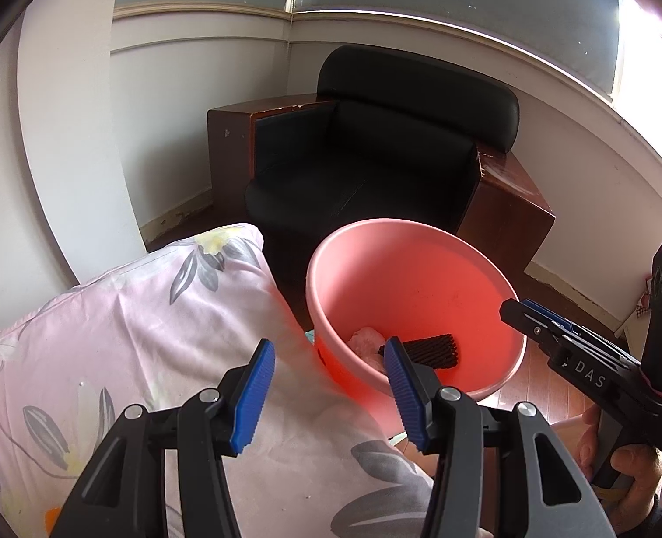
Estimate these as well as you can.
What's the z-distance of the flowered pink cloth located at column 137, row 325 from the camera? Answer in cm.
Looks like 19.9 cm.

What's the z-distance of the pale wrap located at column 366, row 338 from the camera? Answer in cm.
Looks like 38.9 cm.

What's the z-distance of the pink plastic basin located at column 421, row 251 from the camera? Answer in cm.
Looks like 32.9 cm.

What's the z-distance of the surface at column 257, row 129 from the camera? Answer in cm.
Looks like 62.3 cm.

What's the z-distance of the surface at column 376, row 103 from the camera? Answer in cm.
Looks like 88.7 cm.

